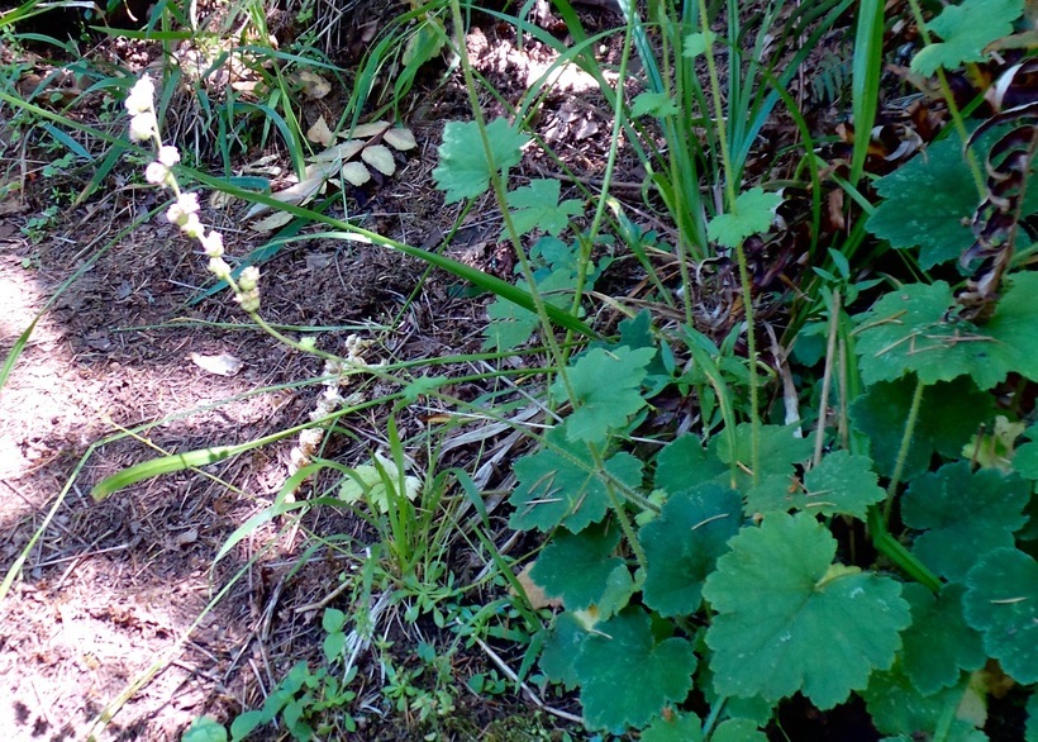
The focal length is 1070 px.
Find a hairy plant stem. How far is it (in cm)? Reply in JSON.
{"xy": [904, 448], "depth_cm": 42.7}
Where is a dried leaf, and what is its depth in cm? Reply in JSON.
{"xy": [300, 188], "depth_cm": 72.6}
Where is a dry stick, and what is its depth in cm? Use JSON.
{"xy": [827, 377], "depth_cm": 47.2}
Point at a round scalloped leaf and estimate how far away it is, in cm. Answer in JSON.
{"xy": [799, 614], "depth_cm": 39.7}
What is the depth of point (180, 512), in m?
0.577
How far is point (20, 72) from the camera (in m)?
0.831
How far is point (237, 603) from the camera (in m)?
0.537
